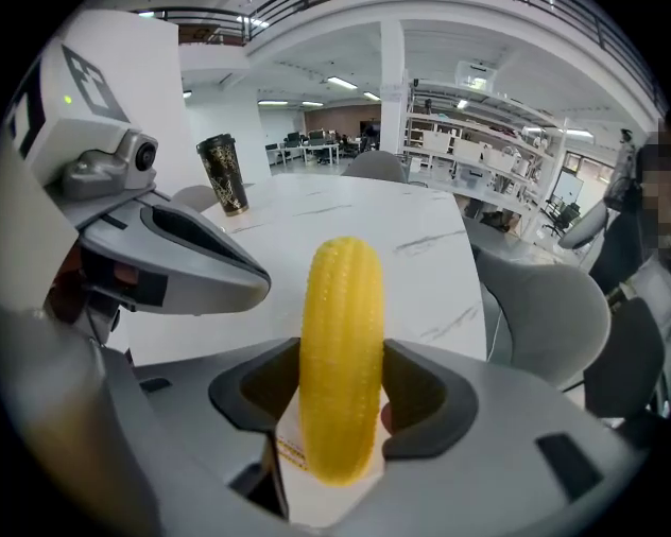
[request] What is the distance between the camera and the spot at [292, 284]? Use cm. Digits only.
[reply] 19.6
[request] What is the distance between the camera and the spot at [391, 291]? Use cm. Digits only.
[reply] 17.9
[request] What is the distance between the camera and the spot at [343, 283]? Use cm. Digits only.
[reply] 8.5
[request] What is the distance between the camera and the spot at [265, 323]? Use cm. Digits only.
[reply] 16.2
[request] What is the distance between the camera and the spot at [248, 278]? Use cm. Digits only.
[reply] 8.9
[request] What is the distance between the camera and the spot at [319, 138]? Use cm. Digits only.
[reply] 471.0
